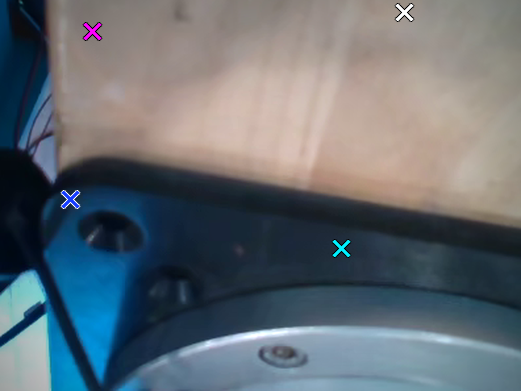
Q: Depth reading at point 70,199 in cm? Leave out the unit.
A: 12.5
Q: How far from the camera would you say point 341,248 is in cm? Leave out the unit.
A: 12.8
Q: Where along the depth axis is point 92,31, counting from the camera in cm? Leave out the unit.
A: 10.7
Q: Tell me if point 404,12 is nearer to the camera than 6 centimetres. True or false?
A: false
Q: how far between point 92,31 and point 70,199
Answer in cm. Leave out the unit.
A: 3.0
